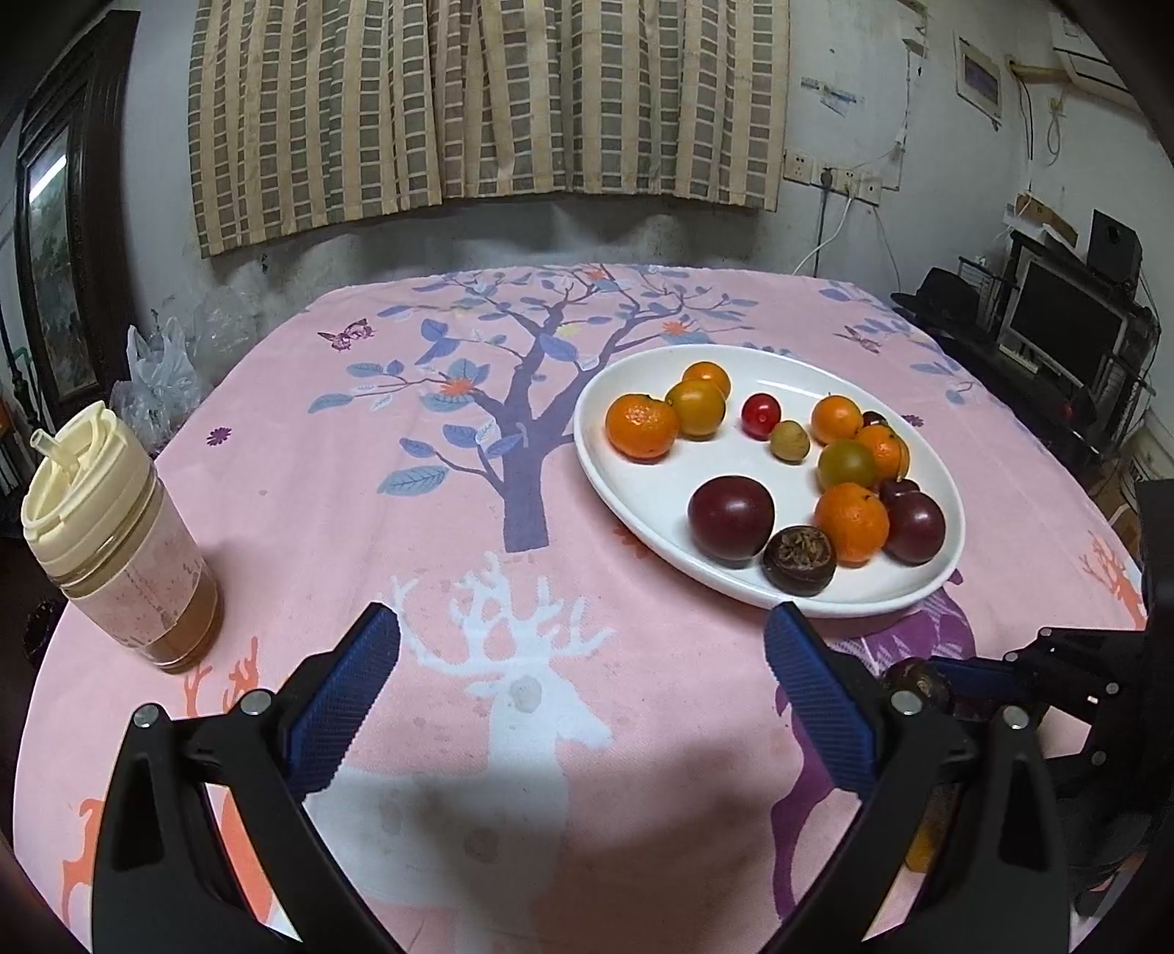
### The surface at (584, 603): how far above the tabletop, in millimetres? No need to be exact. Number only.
0

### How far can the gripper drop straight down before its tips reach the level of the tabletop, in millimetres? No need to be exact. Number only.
63

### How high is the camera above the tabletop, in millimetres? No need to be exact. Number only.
176

